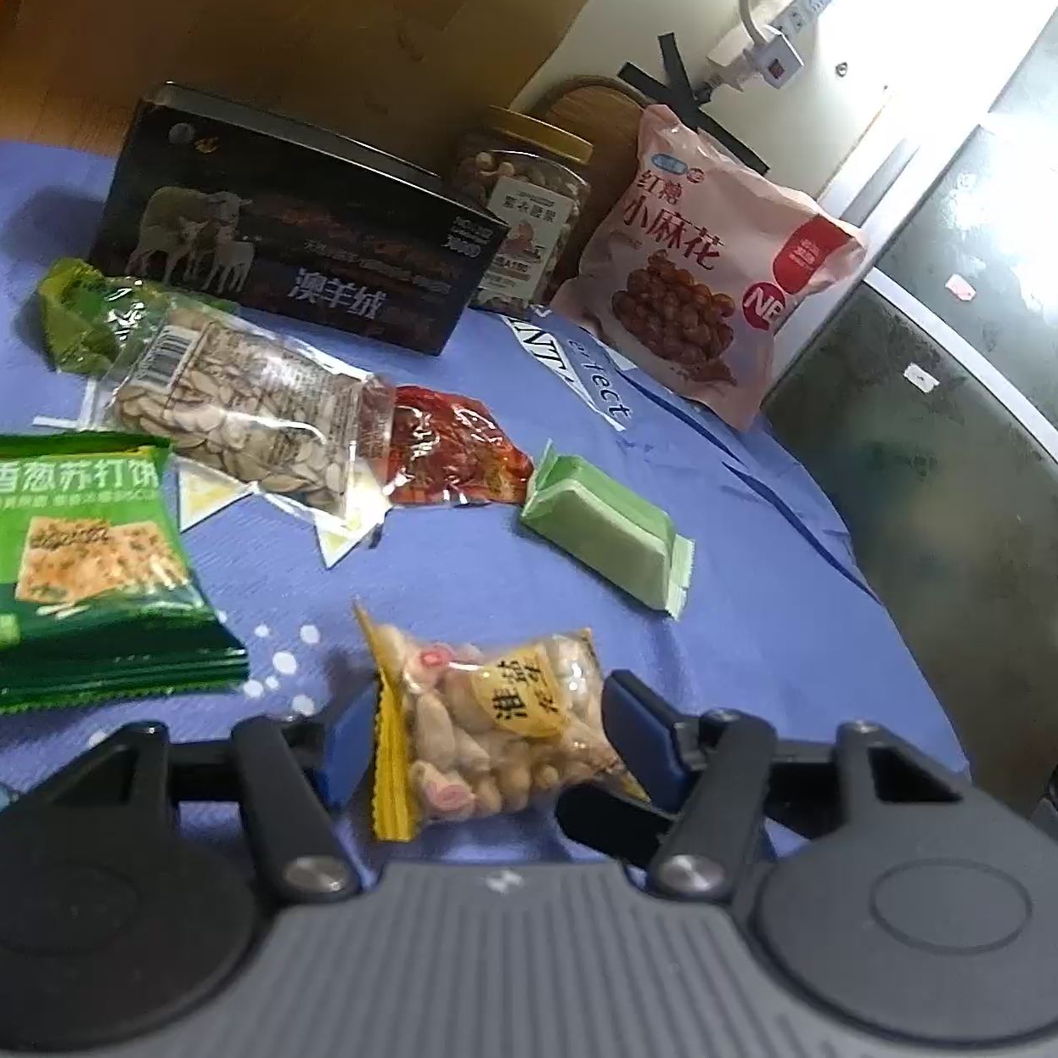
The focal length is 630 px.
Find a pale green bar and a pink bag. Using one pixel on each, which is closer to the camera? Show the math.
Pale green bar: at (603, 532), depth ≈ 26.0 cm
Pink bag: at (709, 269), depth ≈ 48.3 cm
Depths: 26.0 < 48.3
Answer: pale green bar
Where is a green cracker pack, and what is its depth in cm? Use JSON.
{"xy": [72, 566], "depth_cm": 11.4}
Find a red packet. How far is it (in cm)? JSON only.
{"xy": [454, 456], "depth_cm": 25.4}
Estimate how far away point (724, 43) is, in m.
0.424
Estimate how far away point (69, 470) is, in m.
0.130
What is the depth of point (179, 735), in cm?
12.3
